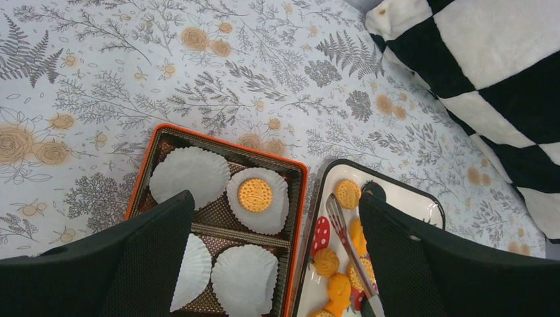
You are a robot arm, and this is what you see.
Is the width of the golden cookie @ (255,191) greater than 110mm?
No.

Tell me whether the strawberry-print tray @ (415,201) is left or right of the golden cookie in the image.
Right.

